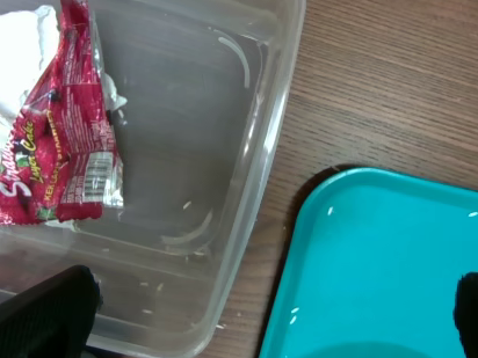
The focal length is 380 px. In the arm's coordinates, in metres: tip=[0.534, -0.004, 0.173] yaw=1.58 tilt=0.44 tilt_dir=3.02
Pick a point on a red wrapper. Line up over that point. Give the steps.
Red wrapper: pixel (60, 169)
Going straight down, the gripper lands at: (260, 195)
Gap right in the image: about -0.121 m
Gap up in the image: about 0.020 m
Image right, in the arm's axes = (cos(yaw), sin(yaw)) = (cos(1.58), sin(1.58)) = (-0.009, 1.000)
Image up, in the arm's axes = (-sin(yaw), cos(yaw)) = (-1.000, -0.009)
Move = gap right * image right + gap up * image up = -0.121 * (-0.009, 1.000) + 0.020 * (-1.000, -0.009) = (-0.019, -0.121) m
Goal = tip + move = (0.534, -0.004) + (-0.019, -0.121) = (0.515, -0.125) m
Length of the move = sqrt((-0.019)^2 + (-0.121)^2) = 0.122 m
Lined up before moving (within 0.02 m)? 0.122 >= 0.02, so no
